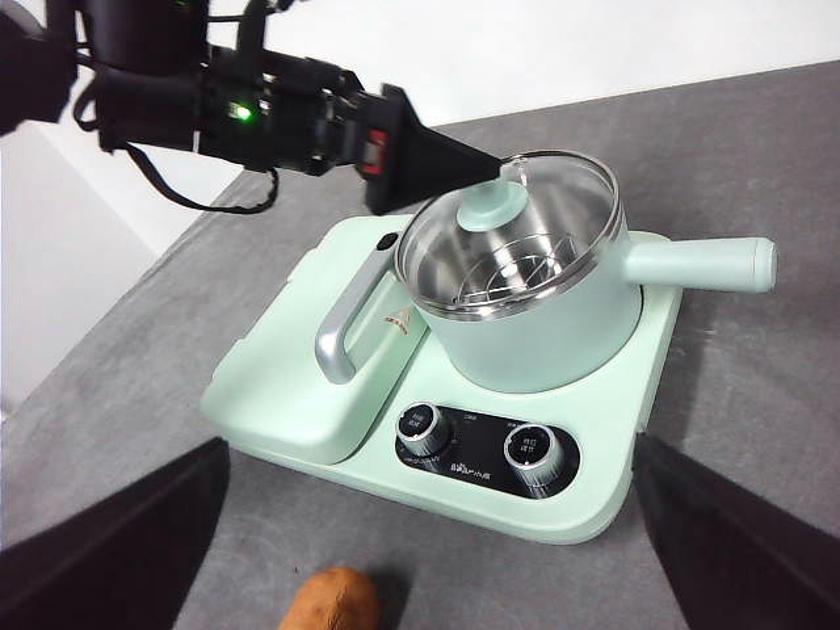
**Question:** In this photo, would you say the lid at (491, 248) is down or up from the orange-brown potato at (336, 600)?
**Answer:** Up.

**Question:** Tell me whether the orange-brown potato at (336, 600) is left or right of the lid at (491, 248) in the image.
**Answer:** Left.

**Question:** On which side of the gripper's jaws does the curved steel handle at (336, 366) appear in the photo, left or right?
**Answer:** Left.

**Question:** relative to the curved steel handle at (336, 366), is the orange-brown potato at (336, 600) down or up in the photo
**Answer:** Down.

